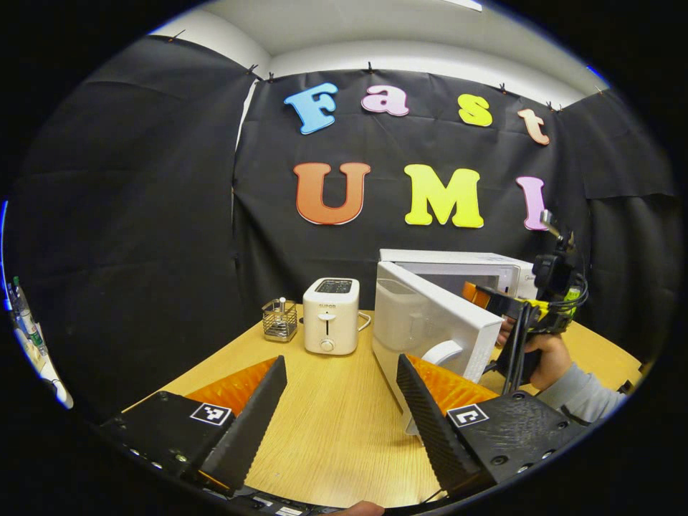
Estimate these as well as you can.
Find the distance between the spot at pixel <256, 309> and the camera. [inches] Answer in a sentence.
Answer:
Along the camera's viewing axis, the spot at pixel <256, 309> is 39.9 in out.
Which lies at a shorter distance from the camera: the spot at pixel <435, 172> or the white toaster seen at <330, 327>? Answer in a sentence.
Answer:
In the comparison between the spot at pixel <435, 172> and the white toaster seen at <330, 327>, the closer to the camera is the white toaster seen at <330, 327>.
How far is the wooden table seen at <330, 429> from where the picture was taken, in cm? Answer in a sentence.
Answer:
The depth of the wooden table seen at <330, 429> is 24.4 cm.
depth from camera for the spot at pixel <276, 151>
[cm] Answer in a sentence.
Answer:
The spot at pixel <276, 151> sits 91.5 cm from the camera.
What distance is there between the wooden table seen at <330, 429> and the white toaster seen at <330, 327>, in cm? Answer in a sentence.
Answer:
distance from the wooden table seen at <330, 429> to the white toaster seen at <330, 327> is roughly 25.1 cm
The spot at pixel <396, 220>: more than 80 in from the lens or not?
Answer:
Nope.
